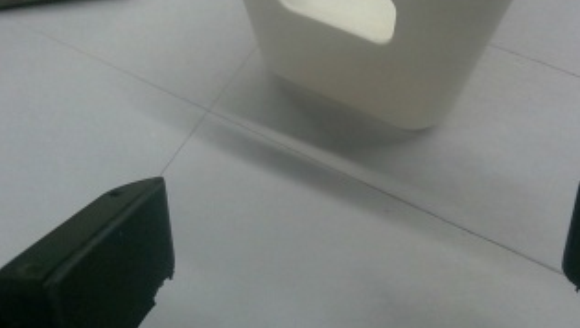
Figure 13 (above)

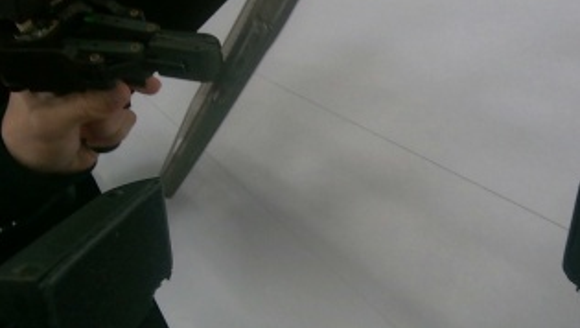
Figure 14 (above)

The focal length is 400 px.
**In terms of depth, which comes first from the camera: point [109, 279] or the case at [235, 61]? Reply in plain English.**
Point [109, 279].

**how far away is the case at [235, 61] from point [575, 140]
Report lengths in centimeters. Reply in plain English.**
Somewhere around 19.5 cm.

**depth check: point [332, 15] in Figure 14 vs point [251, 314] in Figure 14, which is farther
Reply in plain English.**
Point [332, 15] in Figure 14 is the more distant one.

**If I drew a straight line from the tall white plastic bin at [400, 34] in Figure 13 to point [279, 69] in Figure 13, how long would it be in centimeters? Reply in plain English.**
Just about 7.0 cm.

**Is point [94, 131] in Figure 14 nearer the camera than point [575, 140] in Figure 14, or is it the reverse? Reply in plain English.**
Looks like point [575, 140] in Figure 14.

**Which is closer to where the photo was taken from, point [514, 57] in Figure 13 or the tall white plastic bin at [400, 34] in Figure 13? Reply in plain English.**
I'd say the tall white plastic bin at [400, 34] in Figure 13.

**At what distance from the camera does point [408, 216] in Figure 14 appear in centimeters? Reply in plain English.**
Maybe 23.6 cm.

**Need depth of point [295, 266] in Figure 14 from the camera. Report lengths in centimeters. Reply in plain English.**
It's roughly 26.1 cm from the lens.

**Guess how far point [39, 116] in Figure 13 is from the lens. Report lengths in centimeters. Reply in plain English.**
Approximately 19.3 cm.

